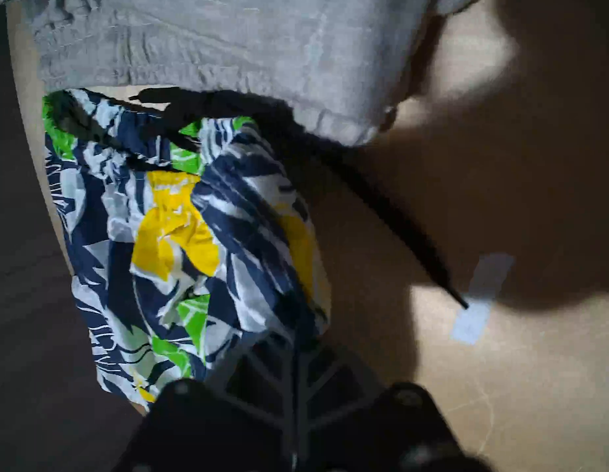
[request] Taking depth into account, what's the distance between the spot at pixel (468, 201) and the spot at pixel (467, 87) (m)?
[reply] 0.038 meters
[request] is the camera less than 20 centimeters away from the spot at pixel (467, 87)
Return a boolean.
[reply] true
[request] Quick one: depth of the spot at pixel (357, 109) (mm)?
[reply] 76 millimeters
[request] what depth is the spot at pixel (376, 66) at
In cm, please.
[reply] 7.0 centimeters
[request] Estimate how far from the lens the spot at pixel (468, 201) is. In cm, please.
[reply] 11.0 centimeters
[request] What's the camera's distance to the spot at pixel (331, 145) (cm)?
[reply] 12.9 centimeters
